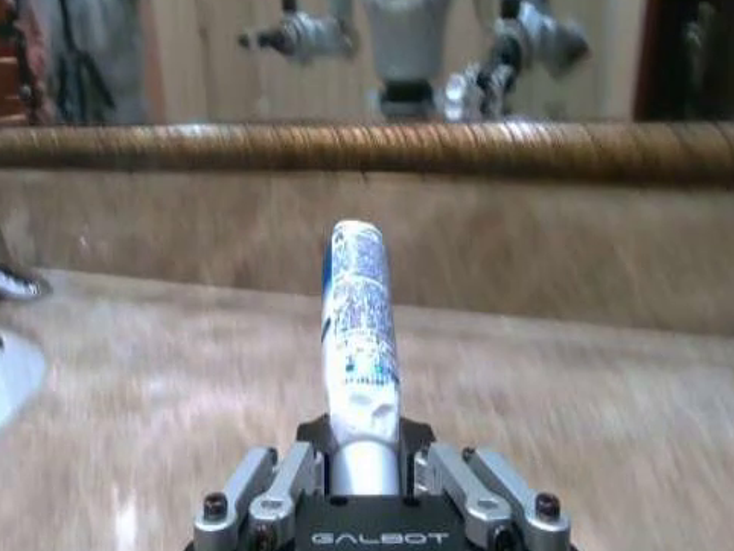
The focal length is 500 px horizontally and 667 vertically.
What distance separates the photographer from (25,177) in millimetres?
743

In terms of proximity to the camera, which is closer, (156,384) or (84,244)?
(156,384)

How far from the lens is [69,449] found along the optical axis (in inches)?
17.82

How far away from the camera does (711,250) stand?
537 millimetres

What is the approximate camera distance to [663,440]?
17.49 inches

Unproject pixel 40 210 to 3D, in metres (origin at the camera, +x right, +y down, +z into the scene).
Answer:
(-0.520, -0.077, 0.754)

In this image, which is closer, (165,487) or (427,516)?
(427,516)

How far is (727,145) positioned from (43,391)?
737 mm

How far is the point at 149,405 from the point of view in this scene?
19.81 inches

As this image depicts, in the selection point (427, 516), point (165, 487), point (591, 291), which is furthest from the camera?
point (591, 291)

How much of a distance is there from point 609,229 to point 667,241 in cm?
5.8

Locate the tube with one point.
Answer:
[357,320]

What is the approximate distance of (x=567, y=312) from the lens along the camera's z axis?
594mm

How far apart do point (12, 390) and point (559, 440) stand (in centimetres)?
57.6

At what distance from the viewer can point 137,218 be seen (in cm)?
71.0

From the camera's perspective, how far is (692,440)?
443 millimetres

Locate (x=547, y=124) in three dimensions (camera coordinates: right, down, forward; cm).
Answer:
(18.8, -11.9, 53.1)
